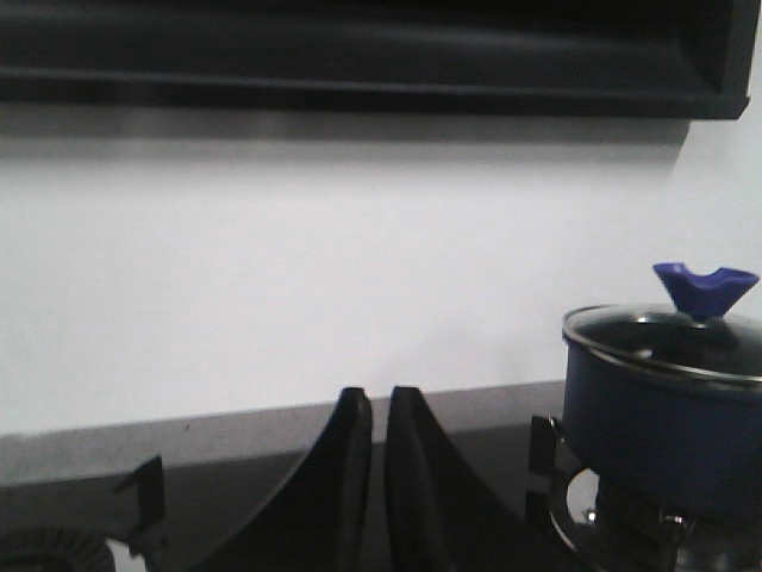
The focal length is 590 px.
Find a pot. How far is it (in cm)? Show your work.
Pixel: (662, 399)
Endpoints: (661, 265), (661, 505)
Size in pixels = 505 - 265 = 240 px
Actual size ≈ 14.5 cm
Distance = focal length × actual size / size in pixels = 590 × 14.5 / 240 = 35.6 cm
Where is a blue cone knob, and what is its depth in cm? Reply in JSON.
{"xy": [707, 297], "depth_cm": 36.4}
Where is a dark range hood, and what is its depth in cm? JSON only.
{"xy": [647, 58], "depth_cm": 59.3}
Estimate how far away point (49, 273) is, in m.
0.53
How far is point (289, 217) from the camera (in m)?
0.58
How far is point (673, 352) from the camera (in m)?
0.35
